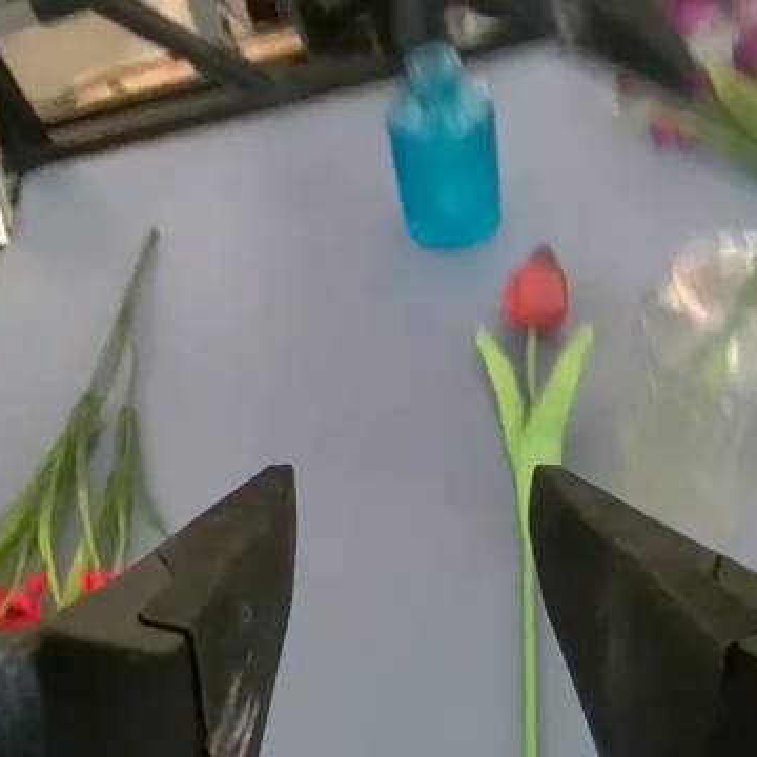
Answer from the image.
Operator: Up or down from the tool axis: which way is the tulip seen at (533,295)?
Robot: Down
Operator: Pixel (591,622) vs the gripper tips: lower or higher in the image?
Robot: Lower
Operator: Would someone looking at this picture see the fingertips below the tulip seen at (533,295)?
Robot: Yes
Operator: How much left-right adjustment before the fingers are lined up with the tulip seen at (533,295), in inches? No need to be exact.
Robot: Right: 3 in
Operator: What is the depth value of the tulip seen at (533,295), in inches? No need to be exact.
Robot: About 14 in
